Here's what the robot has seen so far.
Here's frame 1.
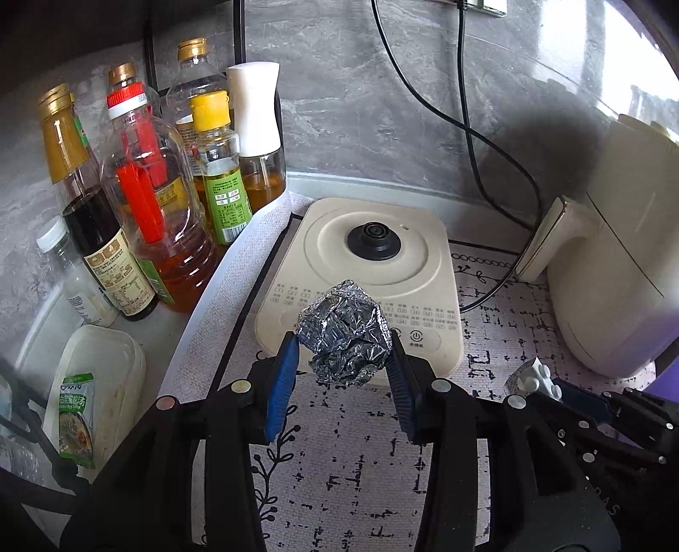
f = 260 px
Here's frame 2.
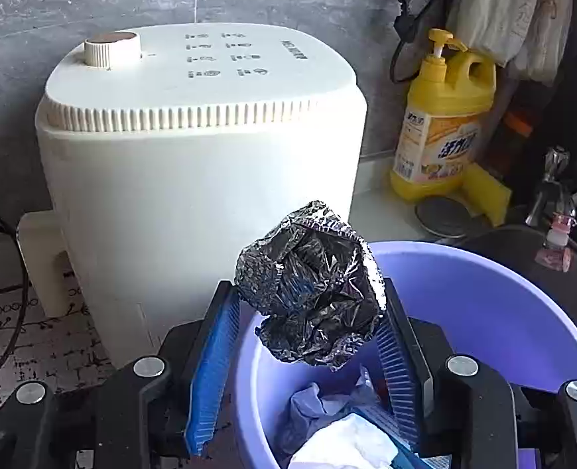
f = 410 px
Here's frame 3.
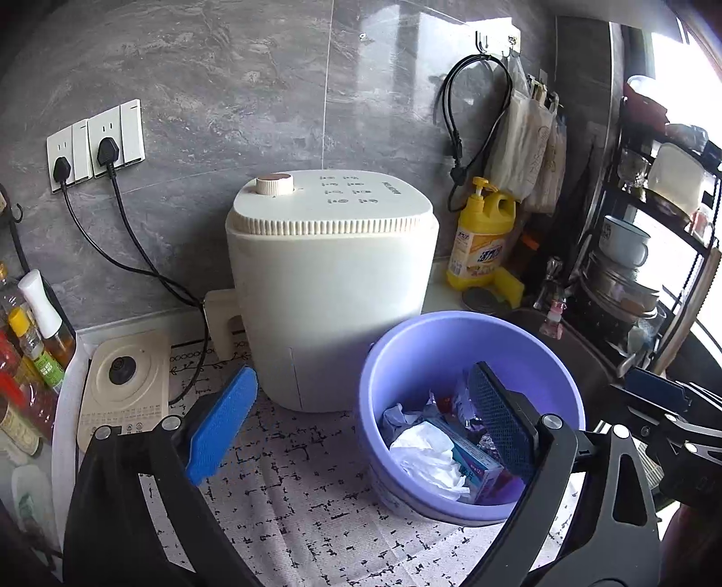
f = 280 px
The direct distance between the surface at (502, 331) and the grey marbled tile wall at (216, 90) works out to 444mm.
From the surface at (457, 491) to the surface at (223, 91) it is 481mm.
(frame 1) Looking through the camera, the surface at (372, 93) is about 243mm away.
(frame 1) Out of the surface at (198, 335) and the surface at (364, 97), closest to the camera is the surface at (198, 335).
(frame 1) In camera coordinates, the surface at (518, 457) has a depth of 42mm.
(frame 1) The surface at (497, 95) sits 206mm from the camera.
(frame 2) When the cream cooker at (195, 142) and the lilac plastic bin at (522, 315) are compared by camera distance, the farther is the lilac plastic bin.
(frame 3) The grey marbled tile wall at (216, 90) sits 255mm from the camera.
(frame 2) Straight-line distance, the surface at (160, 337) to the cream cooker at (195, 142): 144mm.
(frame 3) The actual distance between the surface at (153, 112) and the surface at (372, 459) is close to 440mm.
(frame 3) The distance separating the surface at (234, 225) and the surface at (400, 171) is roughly 324mm.
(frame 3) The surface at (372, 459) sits 148mm from the camera.
